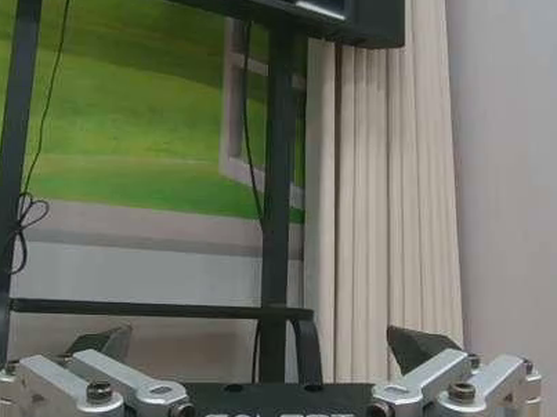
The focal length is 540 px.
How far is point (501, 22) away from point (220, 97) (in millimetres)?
665

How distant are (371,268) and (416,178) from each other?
0.243 meters

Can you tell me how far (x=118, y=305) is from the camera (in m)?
0.760

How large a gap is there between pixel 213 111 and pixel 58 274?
483 mm

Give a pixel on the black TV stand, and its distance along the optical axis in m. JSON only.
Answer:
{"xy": [7, 222], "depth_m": 0.853}

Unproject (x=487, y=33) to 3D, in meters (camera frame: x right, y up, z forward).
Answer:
(0.485, 0.409, 1.305)

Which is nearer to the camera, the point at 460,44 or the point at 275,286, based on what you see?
the point at 275,286

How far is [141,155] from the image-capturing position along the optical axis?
3.657 feet

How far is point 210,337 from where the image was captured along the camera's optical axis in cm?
113.2

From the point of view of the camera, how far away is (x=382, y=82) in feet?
4.127

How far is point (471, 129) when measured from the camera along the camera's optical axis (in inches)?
51.82

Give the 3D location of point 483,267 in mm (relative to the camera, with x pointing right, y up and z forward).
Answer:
(457, -133, 1252)

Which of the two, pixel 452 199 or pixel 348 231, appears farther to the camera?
pixel 452 199

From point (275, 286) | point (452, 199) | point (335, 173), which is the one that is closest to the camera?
point (275, 286)

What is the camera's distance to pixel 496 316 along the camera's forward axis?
121.2 cm

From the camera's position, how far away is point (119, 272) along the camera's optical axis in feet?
3.487

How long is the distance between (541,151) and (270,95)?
573mm

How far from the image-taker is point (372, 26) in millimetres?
1147
